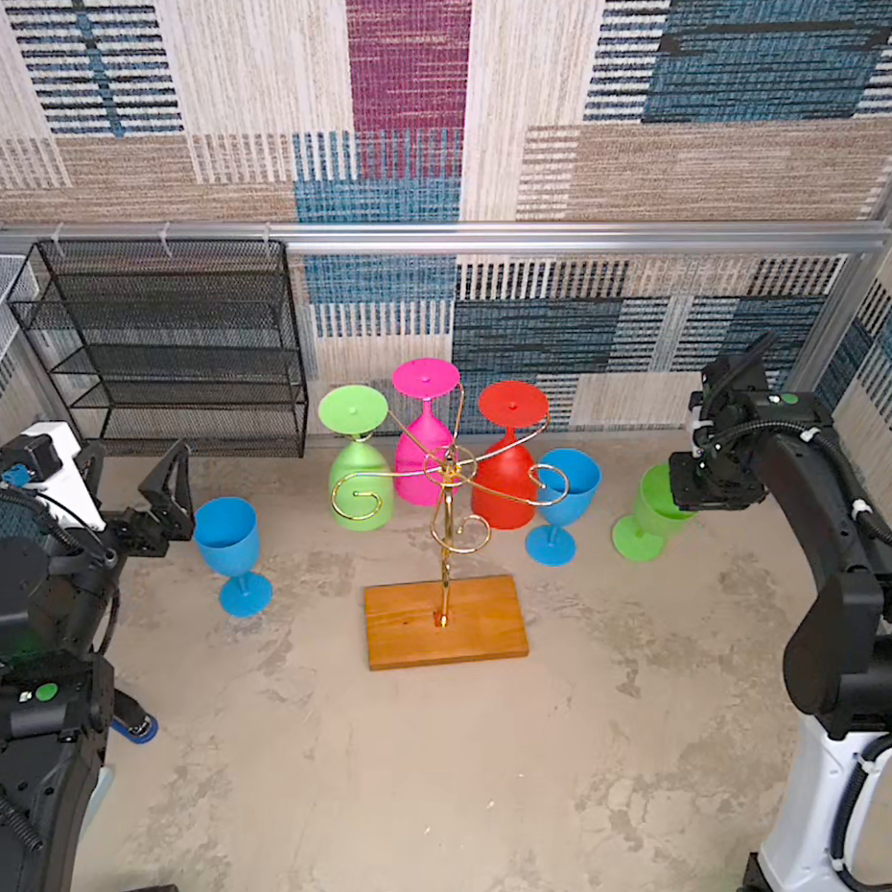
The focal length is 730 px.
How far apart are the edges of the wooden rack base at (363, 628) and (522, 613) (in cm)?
22.0
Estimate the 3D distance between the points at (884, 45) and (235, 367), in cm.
91.5
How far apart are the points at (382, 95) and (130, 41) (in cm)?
27.6
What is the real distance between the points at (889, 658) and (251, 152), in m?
0.848
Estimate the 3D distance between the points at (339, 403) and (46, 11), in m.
0.506
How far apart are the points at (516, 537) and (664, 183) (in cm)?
51.3
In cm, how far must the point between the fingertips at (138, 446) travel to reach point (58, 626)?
20.1
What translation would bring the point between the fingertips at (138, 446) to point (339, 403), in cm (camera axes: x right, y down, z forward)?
17.8, -5.8, 11.7
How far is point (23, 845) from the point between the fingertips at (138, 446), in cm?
35.3
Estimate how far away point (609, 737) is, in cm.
90.5
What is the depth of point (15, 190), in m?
0.911
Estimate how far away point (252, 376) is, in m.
1.166
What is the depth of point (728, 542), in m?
1.072
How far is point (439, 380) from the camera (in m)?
0.816
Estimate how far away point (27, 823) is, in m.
0.465
